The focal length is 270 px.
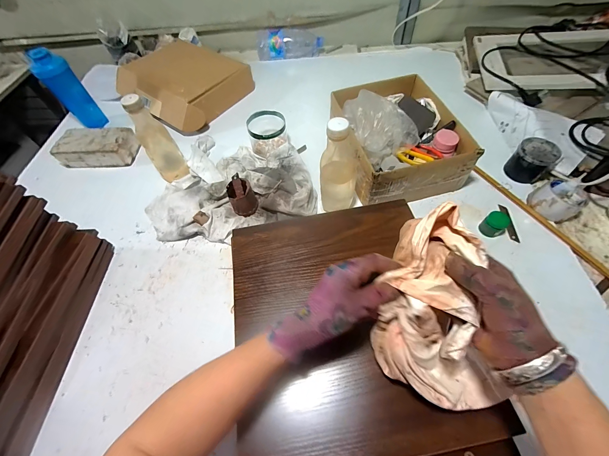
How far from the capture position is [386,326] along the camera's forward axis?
12.81 inches

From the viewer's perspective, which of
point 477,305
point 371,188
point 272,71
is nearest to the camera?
point 477,305

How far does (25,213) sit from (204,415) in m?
0.482

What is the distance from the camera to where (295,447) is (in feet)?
1.073

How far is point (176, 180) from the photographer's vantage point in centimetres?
73.1

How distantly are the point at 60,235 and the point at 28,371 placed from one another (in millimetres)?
234

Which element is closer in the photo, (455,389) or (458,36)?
(455,389)

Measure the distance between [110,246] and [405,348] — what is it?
26.04 inches

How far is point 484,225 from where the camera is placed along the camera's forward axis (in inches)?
22.95

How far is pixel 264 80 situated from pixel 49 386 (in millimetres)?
1045

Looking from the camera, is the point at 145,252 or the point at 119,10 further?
the point at 119,10

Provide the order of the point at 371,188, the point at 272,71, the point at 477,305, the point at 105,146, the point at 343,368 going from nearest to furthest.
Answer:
the point at 477,305 < the point at 343,368 < the point at 371,188 < the point at 105,146 < the point at 272,71

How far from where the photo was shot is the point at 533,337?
23.1 cm

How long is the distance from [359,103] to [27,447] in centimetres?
89.9

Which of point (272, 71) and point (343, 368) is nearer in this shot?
point (343, 368)

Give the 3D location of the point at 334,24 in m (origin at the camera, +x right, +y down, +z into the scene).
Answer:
(0.121, -0.808, 1.058)

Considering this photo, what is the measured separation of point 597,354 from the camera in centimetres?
45.6

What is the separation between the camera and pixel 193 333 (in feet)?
1.677

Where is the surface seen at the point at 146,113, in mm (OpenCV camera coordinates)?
(-355, -258, 597)

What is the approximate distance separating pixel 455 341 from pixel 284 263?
0.906 ft

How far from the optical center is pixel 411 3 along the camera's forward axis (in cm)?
97.8

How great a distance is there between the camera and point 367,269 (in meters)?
0.297

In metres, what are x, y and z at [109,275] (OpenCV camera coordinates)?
(-0.439, 0.106, 0.601)
